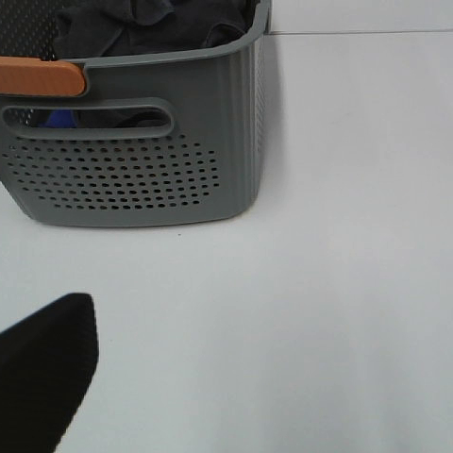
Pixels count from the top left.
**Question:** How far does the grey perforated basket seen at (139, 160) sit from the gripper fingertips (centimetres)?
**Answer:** 29.4 centimetres.

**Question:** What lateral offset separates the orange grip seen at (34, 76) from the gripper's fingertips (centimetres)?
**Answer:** Left by 16.1 centimetres.

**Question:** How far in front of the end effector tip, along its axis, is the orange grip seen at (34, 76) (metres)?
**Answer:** 0.217 metres.

